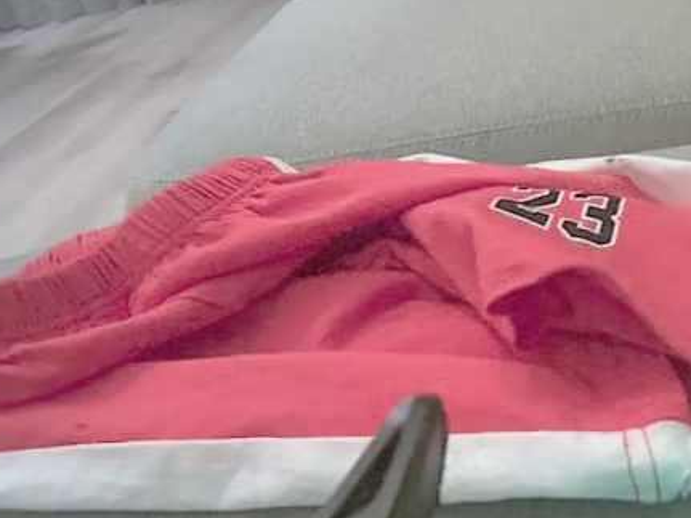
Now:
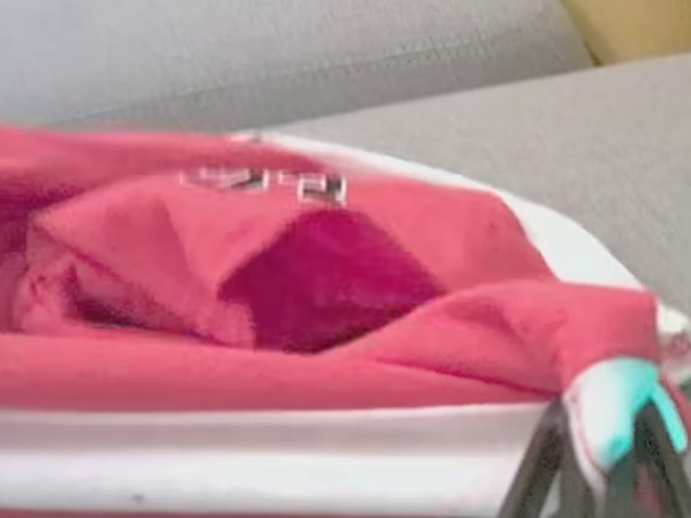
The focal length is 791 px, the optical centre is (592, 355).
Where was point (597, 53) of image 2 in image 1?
out of view
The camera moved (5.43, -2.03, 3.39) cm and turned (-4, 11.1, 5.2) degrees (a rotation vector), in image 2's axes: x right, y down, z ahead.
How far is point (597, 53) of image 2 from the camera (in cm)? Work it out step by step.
In image 1: out of view, so can't triangulate
Depth ≈ 62.9 cm
